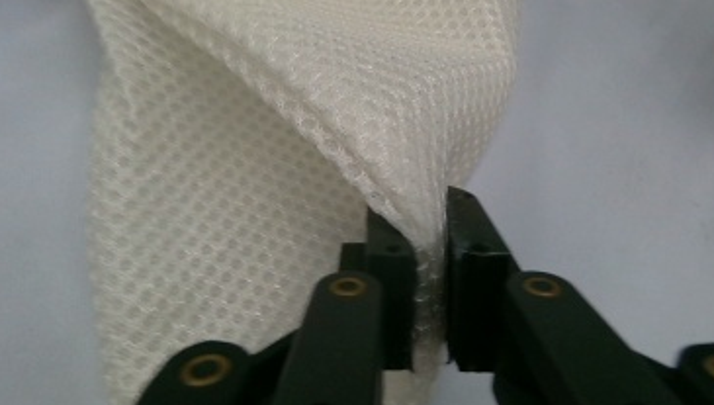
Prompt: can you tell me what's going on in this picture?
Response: a black gripper is pinching a piece of off-white mesh fabric, maybe a bag, over a plain pale surface.

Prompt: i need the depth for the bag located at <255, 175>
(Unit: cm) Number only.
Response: 9.8

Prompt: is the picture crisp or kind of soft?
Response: a bit soft and grainy

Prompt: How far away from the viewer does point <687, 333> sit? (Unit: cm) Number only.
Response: 12.7

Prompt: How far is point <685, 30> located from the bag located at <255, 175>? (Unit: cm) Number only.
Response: 20.2

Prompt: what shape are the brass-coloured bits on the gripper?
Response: round rings

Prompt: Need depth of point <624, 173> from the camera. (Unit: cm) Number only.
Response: 14.6

